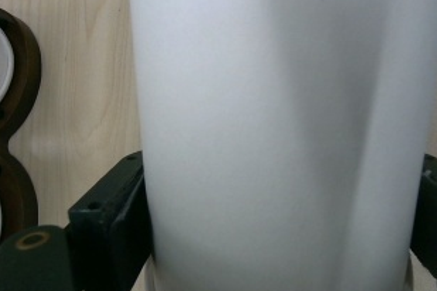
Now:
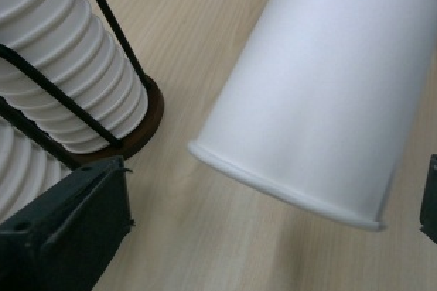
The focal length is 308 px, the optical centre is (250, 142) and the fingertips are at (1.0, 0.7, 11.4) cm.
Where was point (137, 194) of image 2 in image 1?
[48, 164]
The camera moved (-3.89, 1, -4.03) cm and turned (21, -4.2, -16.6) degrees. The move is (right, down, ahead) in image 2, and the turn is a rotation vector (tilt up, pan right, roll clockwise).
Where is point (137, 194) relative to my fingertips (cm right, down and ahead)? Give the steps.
Same point in image 1: (48, 164)
Lens distortion: small
Corrected for the turn = (48, 164) rotated by (-21, 4.2, 16.6) degrees = (54, 221)
Parallax in x = 54 - 137 = -83 px
Pixels from centre = 54 - 250 = -196 px
Depth = (focal length × move right - pixels from centre × move ahead) / parallax = (308 × (-3.89) - (-196) × (-4.03)) / (-83) = (-1198.12 - 789.88) / (-83) = -1988 / (-83) = 24.0 cm
Right of the camera = (x - centre x) × depth / focal length = (137 - 250) × 24.0 / 308 = -8.8 cm
Down from the camera = (y - centre y) × depth / focal length = (194 - 142) × 24.0 / 308 = 4.1 cm
Offset = (right, down, depth) - fingertips = (-8.8, 4.1, 24.0) - (1.0, 0.7, 11.4) = (-9.8, 3.4, 12.6) cm
Between the fingers? no
